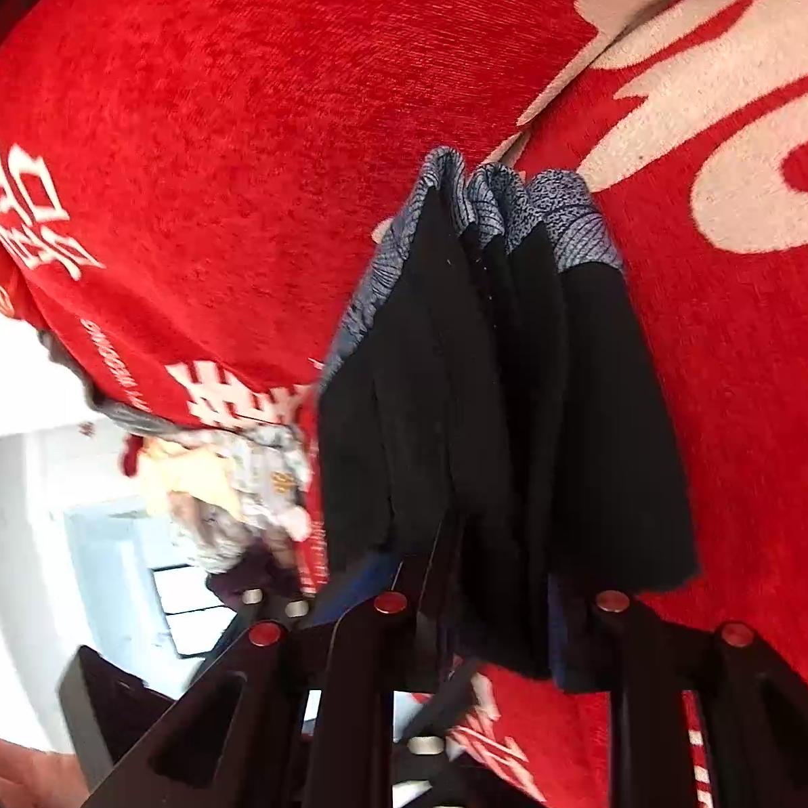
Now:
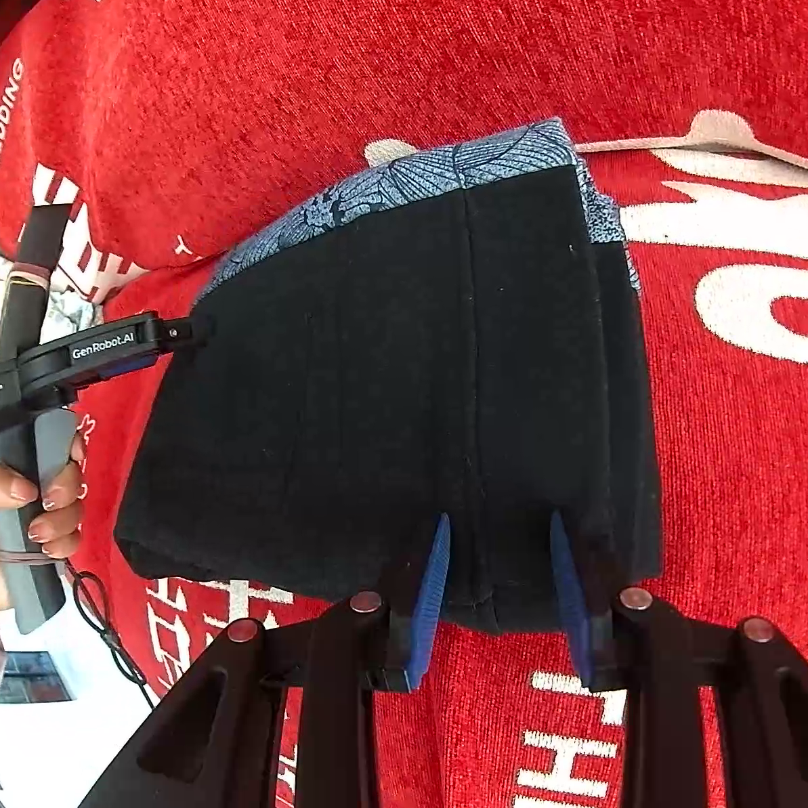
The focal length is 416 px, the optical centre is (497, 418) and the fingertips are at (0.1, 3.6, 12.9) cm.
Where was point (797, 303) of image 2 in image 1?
out of view
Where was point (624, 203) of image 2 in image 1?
[587, 149]
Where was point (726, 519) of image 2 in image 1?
[798, 494]
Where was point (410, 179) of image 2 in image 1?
[382, 270]
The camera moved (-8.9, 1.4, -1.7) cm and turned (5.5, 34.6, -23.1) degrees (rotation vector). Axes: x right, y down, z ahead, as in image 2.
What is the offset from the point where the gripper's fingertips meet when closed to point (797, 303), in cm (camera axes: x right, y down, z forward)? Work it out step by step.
Match in image 1: out of view, so can't triangulate
Depth ≈ 16.3 cm
Right of the camera ≈ 15.1 cm
Down from the camera ≈ -5.8 cm
From the fingertips = (right, down, depth) − fingertips = (15.1, -5.8, 16.3) − (0.1, 3.6, 12.9) = (15.0, -9.4, 3.4) cm
Would closing now pinch that exact spot? no
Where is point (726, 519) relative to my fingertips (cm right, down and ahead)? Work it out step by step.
Match in image 1: (798, 494)
Lens distortion: noticeable, but triangulation still works here
Corrected for the turn = (798, 494) rotated by (-5.5, -34.6, 23.1) degrees = (465, 569)
Shift in x = 465 − 726 = -261 px
Pixels from centre = 465 − 497 = -32 px
Depth = (focal length × move right − pixels from centre × move ahead) ÷ shift = (416 × (-8.9) − (-32) × (-1.7)) ÷ (-261) = (-3702.4 − 54.4) ÷ (-261) = -3756.8 ÷ (-261) = 14.4 cm
Right of the camera ≈ 9.1 cm
Down from the camera ≈ 4.0 cm
From the fingertips = (right, down, depth) − fingertips = (9.1, 4.0, 14.4) − (0.1, 3.6, 12.9) = (9.0, 0.4, 1.5) cm
Would closing now pinch that exact spot? no
